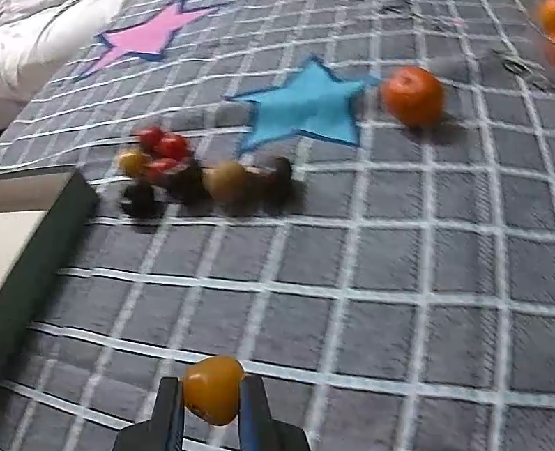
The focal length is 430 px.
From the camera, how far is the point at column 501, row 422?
14.3 cm or so.

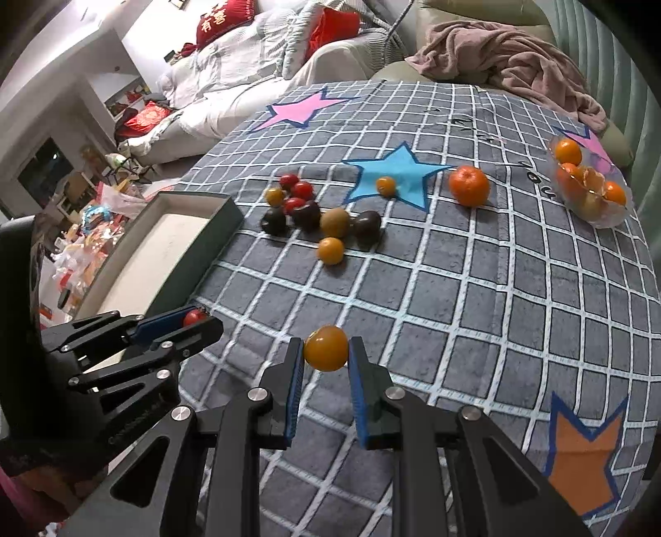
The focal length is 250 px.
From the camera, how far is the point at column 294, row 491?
12.6 cm or so.

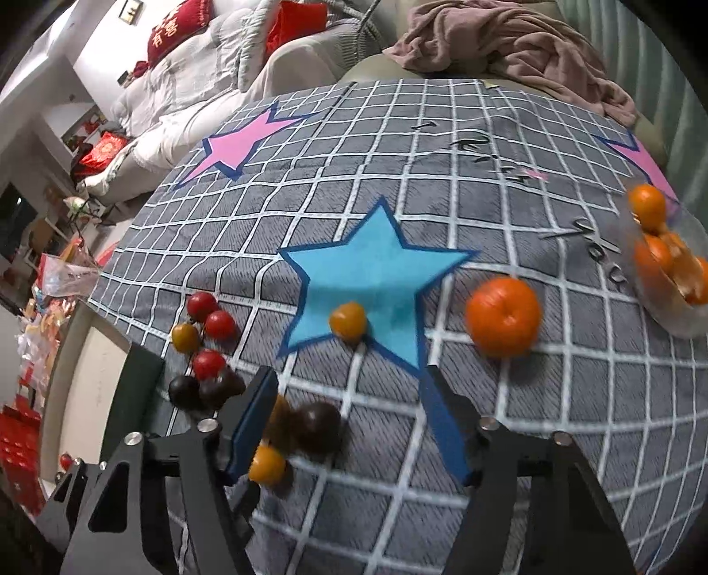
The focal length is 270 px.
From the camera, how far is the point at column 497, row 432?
6.7 cm or so.

